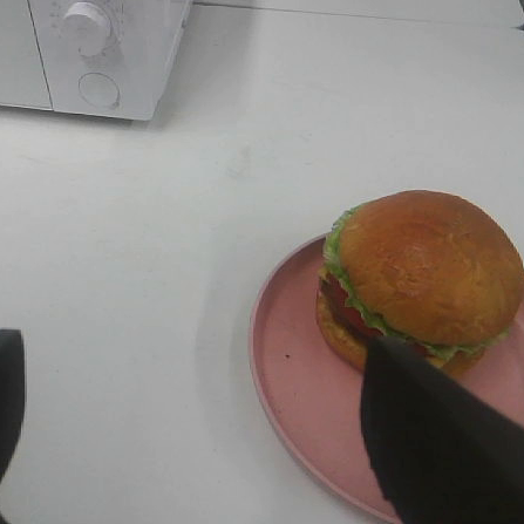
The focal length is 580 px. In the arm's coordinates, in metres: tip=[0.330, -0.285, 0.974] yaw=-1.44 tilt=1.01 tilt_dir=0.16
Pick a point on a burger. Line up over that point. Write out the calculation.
Burger: pixel (422, 272)
Spot straight below the gripper: below the picture
Error right in the picture: about 0.109 m
Error up in the picture: about 0.109 m
Picture right, in the arm's axes = (cos(yaw), sin(yaw)) = (cos(-1.44), sin(-1.44)) = (0.130, -0.991)
Picture up, in the arm's axes = (-sin(yaw), cos(yaw)) = (0.991, 0.130)
Move = error right * picture right + error up * picture up = 0.109 * (0.130, -0.991) + 0.109 * (0.991, 0.130) = (0.122, -0.094) m
Target = tip + move = (0.330, -0.285) + (0.122, -0.094) = (0.452, -0.379) m
Length of the move = sqrt(0.122^2 + (-0.094)^2) = 0.154 m
Already lined up (within 0.02 m)? 0.154 >= 0.02, so no
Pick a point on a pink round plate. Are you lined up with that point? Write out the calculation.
Pink round plate: pixel (300, 365)
Spot straight below the gripper: below the picture
Error right in the picture: about 0.060 m
Error up in the picture: about 0.103 m
Picture right, in the arm's axes = (cos(yaw), sin(yaw)) = (cos(-1.44), sin(-1.44)) = (0.130, -0.991)
Picture up, in the arm's axes = (-sin(yaw), cos(yaw)) = (0.991, 0.130)
Move = error right * picture right + error up * picture up = 0.060 * (0.130, -0.991) + 0.103 * (0.991, 0.130) = (0.110, -0.046) m
Target = tip + move = (0.330, -0.285) + (0.110, -0.046) = (0.440, -0.331) m
Length of the move = sqrt(0.110^2 + (-0.046)^2) = 0.119 m
Lined up (within 0.02 m)? 0.119 >= 0.02, so no
